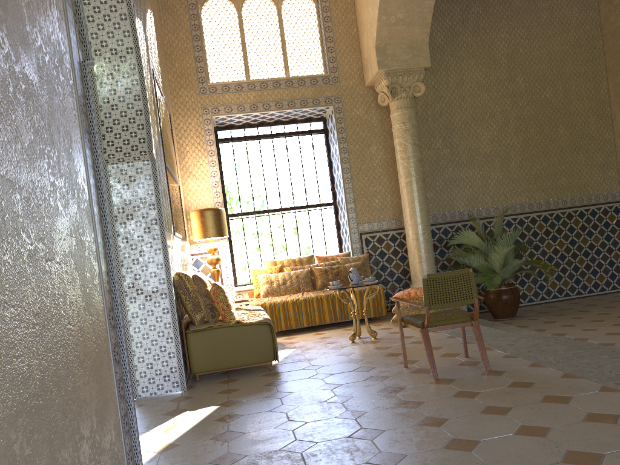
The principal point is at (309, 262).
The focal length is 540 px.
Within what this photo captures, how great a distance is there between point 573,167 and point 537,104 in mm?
1824

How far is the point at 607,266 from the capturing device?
1359cm

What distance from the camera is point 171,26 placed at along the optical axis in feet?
39.4

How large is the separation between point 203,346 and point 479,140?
8.95 metres

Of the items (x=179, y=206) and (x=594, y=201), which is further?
(x=594, y=201)

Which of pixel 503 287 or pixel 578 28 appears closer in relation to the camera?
pixel 503 287

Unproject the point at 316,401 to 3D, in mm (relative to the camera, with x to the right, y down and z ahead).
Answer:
(70, 1520, 5876)

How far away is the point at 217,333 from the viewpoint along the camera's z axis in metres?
7.57

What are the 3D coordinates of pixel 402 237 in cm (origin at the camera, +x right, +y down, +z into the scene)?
(220, -61, 1279)

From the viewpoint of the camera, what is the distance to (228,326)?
299 inches

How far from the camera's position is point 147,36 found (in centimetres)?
842

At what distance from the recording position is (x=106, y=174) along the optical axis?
22.9ft

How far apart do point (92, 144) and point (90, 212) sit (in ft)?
1.94

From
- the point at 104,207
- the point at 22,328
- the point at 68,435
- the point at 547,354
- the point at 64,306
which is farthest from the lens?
the point at 547,354

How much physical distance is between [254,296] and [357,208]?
3.21 m

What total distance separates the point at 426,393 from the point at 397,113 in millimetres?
7875

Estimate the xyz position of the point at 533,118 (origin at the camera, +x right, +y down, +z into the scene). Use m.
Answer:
(5.53, -3.57, 13.29)

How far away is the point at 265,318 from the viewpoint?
7968 mm

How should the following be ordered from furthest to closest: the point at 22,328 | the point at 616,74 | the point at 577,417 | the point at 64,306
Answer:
the point at 616,74 → the point at 577,417 → the point at 64,306 → the point at 22,328

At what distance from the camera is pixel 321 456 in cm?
426

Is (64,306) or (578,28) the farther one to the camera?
(578,28)

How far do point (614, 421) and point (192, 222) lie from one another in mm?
8689

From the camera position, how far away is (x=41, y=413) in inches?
84.4
